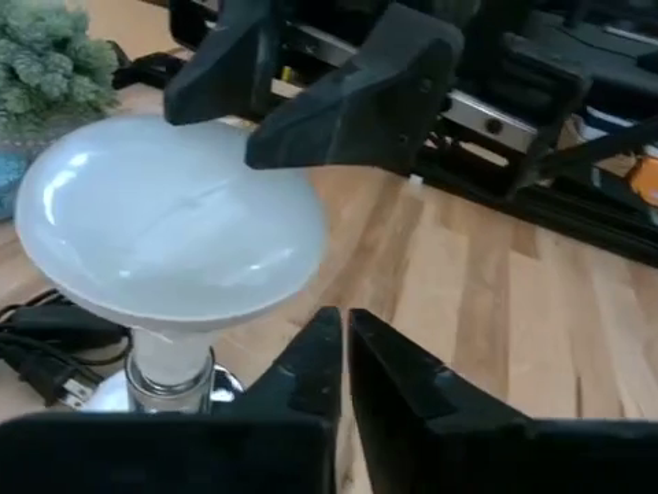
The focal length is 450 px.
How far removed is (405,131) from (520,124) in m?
0.040

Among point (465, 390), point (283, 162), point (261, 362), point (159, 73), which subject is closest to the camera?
point (465, 390)

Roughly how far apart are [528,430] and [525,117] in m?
0.151

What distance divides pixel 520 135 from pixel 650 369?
0.332 meters

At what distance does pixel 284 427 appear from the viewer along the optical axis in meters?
0.034

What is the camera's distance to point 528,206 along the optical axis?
0.538 m

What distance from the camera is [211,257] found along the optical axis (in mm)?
132

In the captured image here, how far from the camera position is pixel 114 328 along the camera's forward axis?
10.24 inches

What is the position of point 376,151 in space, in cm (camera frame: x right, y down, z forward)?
(1.8, -3.6, 17.1)

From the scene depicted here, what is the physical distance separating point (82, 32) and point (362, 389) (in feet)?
1.402

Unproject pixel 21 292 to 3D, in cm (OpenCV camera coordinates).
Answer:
(-21.5, 3.2, 29.1)

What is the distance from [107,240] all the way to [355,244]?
1.045ft

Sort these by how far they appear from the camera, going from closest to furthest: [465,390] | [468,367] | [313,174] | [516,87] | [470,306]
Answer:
[465,390], [516,87], [468,367], [470,306], [313,174]

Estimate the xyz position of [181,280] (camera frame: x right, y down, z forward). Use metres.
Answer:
(-0.043, 0.010, 0.125)

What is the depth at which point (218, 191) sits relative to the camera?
144 mm

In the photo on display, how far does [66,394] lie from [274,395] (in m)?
0.230

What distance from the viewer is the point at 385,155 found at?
17.4 centimetres

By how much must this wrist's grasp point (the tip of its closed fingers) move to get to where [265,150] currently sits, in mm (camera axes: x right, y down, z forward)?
(-19, -48, 16)

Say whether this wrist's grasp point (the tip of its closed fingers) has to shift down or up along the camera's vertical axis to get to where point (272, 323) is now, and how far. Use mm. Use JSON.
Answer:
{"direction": "down", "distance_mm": 37}

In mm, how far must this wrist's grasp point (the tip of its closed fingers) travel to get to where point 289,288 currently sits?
28

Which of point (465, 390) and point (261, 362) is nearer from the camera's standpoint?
point (465, 390)

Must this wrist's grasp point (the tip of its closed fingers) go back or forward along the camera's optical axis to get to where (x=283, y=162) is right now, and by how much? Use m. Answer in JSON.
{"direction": "forward", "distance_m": 0.025}

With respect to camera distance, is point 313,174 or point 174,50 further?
point 174,50

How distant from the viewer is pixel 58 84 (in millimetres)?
333

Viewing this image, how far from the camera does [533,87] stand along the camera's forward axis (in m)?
0.161

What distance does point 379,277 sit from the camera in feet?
1.308

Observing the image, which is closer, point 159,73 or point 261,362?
point 261,362
